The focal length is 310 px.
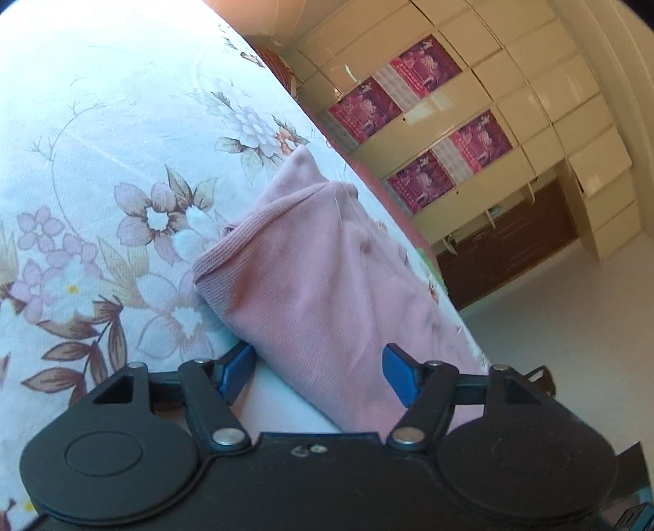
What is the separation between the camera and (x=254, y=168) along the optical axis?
8.62 inches

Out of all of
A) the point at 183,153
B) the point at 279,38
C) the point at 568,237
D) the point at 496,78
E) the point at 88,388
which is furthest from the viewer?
the point at 568,237

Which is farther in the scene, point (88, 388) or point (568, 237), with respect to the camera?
point (568, 237)

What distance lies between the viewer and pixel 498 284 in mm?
3107

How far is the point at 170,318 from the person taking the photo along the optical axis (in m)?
0.114

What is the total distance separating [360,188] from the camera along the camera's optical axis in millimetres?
401

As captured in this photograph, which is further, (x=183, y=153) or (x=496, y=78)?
(x=496, y=78)

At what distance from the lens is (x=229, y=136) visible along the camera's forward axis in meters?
0.213

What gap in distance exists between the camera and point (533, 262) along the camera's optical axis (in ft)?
9.386

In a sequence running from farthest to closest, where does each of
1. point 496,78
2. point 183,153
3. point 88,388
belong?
point 496,78, point 183,153, point 88,388

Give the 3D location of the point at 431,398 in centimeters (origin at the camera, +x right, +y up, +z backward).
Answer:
(3.1, -3.4, -7.8)

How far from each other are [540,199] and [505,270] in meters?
0.909

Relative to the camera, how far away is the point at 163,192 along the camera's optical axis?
13.6 cm

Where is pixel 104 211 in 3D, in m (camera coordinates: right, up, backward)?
(-0.091, 0.028, -0.104)

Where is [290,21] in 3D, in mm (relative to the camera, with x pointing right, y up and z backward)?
(-177, 1499, -1305)

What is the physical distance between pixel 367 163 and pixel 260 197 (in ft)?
7.434

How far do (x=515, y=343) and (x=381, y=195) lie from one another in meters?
2.113

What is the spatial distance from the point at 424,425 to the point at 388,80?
2385mm

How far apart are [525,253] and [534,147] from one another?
134.1cm

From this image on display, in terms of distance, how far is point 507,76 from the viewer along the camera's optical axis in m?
1.614

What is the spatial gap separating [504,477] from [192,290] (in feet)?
0.435

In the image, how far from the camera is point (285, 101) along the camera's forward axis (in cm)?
35.6

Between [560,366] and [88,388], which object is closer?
[88,388]
